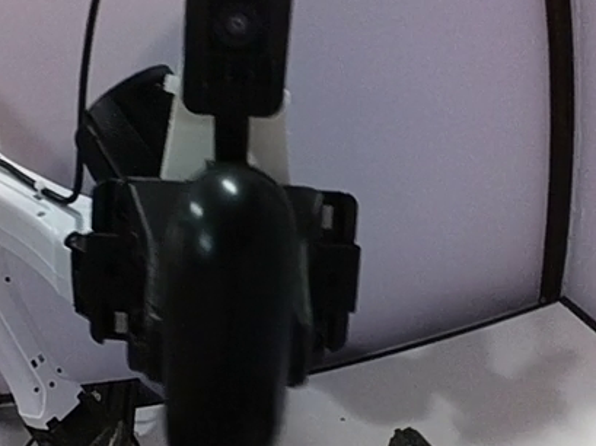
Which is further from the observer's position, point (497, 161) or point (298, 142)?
point (497, 161)

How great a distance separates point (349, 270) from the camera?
0.195m

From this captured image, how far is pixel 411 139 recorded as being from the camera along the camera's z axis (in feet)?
2.234

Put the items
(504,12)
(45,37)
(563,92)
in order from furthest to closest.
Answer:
(563,92), (504,12), (45,37)

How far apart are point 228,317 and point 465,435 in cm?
58.8

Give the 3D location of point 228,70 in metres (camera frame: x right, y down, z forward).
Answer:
(-0.023, -0.052, 0.163)

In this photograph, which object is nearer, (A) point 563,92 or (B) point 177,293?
(B) point 177,293

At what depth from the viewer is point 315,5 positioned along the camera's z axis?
587mm

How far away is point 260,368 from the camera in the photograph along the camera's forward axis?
0.276 feet

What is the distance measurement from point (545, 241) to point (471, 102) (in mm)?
297

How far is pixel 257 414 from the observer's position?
8.5 centimetres

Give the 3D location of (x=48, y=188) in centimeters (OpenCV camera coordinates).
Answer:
(-18.4, -2.4, 33.6)

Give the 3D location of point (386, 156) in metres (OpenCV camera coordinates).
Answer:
(0.124, -0.091, 0.683)

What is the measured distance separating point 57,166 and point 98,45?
0.166 m

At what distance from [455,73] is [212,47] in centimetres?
58.0

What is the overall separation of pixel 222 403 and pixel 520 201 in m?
0.775

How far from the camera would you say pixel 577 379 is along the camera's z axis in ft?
1.995

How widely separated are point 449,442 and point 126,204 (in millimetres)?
544

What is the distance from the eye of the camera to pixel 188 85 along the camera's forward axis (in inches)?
6.44

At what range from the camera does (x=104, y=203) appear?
0.171 meters

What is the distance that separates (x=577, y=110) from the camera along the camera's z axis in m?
0.693

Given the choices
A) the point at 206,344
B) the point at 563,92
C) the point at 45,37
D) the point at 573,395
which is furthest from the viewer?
the point at 563,92

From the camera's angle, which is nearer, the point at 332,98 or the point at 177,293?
the point at 177,293
